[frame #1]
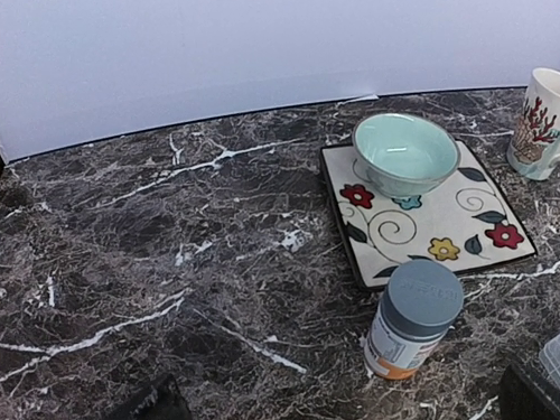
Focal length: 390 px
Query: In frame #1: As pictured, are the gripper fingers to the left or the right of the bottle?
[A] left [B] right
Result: A
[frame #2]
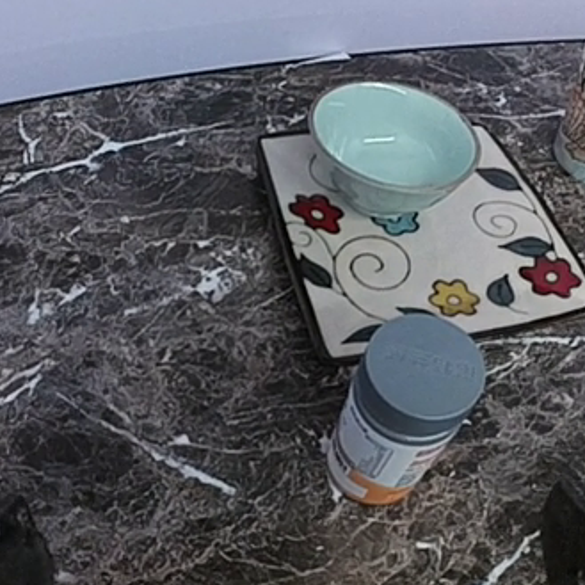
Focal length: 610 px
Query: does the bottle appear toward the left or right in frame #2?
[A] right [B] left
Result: A
